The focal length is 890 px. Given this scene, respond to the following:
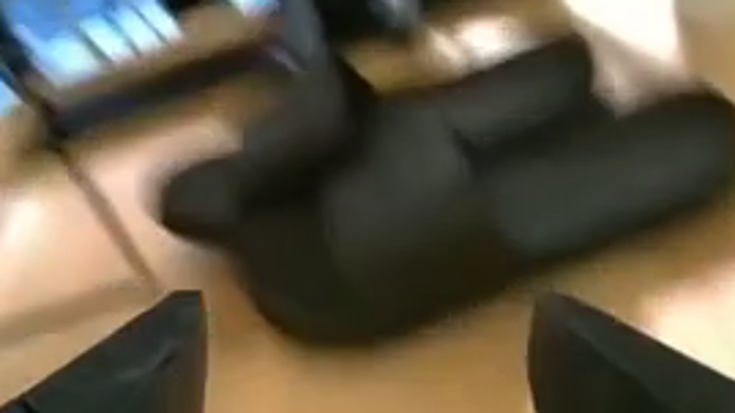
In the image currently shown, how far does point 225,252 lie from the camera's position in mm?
552

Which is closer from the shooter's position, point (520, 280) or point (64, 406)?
point (64, 406)

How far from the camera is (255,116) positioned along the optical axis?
1.781 ft

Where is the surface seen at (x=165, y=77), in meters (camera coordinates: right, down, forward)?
(-0.178, -0.113, 0.761)

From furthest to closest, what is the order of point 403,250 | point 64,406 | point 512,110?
1. point 512,110
2. point 403,250
3. point 64,406

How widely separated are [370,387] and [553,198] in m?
0.128

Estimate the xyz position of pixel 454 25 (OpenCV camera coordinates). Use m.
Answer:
(0.065, -0.138, 0.682)

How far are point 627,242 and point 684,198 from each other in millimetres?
33

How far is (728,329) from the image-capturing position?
32.2 cm

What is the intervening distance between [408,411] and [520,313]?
0.073m

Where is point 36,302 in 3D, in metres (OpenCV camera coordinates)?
(-0.224, 0.065, 0.583)

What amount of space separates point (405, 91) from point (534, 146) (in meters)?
0.112

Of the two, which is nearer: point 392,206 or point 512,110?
point 392,206

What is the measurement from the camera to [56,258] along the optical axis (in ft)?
2.033

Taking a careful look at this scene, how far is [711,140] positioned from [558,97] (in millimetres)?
92

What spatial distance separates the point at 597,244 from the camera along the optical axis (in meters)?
0.425

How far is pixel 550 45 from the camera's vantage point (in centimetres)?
54.1

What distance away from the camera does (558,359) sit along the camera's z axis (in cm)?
9.8

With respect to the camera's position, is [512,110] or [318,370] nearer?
[318,370]

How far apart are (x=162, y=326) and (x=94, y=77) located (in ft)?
2.546

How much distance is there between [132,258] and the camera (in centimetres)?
58.3

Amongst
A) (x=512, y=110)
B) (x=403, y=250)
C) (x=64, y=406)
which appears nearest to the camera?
(x=64, y=406)

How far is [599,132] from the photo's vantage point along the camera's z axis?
0.471 meters
